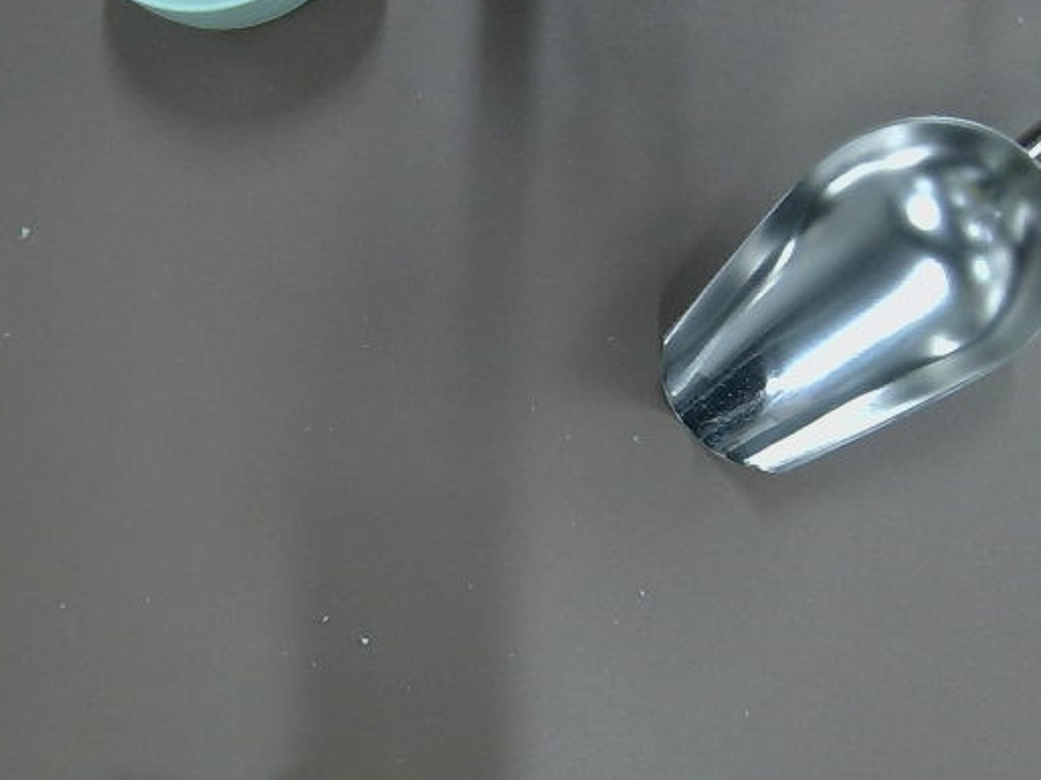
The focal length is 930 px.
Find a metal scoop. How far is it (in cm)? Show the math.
Position in the image: (860, 296)
Edges: (807, 174), (925, 404)
Apparent size = √((925 − 807)² + (404 − 174)²) = 259 px
Physical size ≈ 9.6 cm
Depth = focal length × physical size ÷ apparent size = 930 × 9.6 ÷ 259 = 34.5 cm
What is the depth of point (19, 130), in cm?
44.6
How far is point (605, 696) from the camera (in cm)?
38.4
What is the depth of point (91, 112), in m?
0.440
